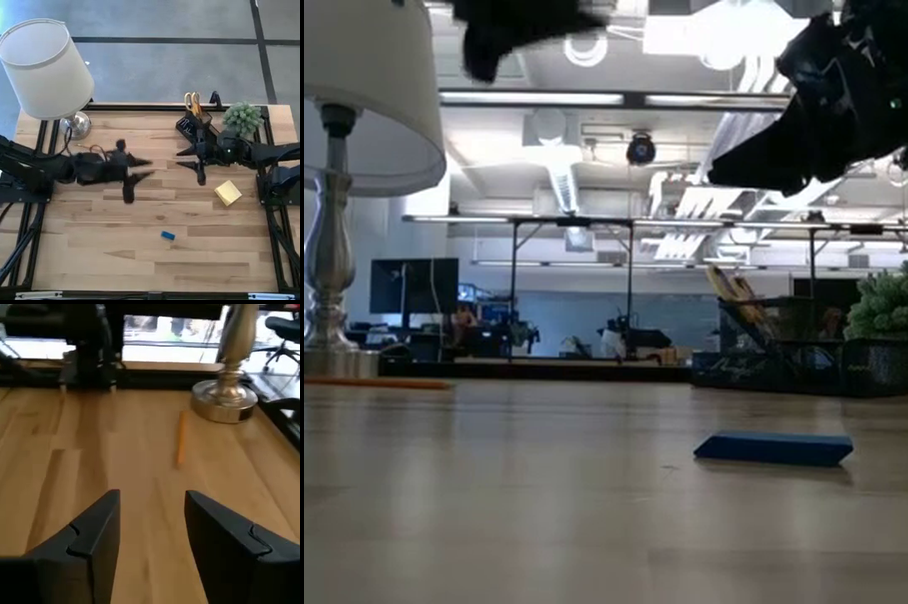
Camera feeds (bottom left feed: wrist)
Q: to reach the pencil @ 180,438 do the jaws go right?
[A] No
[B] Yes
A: [B] Yes
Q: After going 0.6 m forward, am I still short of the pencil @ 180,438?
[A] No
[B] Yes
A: [A] No
